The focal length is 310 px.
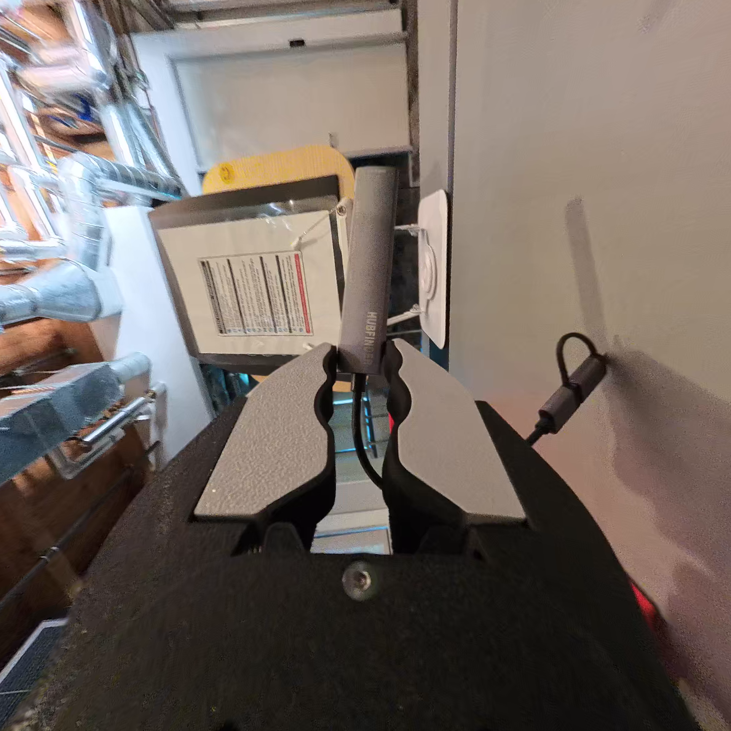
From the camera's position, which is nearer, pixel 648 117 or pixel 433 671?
pixel 433 671

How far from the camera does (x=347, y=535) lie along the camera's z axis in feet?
10.875

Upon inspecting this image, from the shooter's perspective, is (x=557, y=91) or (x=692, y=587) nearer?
(x=692, y=587)

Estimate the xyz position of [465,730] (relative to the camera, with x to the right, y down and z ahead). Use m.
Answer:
(0.012, 0.043, 0.036)

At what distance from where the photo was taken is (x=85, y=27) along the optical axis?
2.137m

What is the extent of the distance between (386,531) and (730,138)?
367.2cm

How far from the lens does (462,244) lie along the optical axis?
371 mm

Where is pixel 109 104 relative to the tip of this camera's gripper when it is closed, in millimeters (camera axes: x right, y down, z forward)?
(-2153, -2187, 2432)

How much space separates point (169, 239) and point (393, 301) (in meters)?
4.280

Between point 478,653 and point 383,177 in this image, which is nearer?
point 478,653

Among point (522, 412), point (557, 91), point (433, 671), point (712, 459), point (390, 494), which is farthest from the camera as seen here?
point (522, 412)

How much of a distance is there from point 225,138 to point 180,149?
489 mm

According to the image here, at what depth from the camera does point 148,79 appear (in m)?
3.075

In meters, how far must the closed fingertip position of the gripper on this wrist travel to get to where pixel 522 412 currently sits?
0.194

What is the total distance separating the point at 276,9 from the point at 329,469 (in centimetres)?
514.9

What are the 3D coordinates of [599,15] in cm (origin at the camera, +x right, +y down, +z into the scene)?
(11.9, -17.9, 15.6)

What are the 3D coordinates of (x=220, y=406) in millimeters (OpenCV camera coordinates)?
(-1858, 523, 3923)

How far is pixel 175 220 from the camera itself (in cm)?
46.0

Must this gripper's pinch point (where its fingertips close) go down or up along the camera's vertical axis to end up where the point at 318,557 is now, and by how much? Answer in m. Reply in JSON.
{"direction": "down", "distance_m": 0.041}

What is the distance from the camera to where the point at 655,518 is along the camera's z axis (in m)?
0.154

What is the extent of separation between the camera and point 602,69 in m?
0.158

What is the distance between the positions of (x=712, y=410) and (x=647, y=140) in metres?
0.122

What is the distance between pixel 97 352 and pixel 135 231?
3.899 ft

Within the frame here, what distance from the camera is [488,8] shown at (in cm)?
25.8

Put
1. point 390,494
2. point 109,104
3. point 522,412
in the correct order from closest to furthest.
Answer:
point 390,494, point 522,412, point 109,104

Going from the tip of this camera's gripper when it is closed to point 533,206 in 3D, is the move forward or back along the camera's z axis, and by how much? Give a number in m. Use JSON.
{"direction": "forward", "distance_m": 0.080}

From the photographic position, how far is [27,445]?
5.603ft
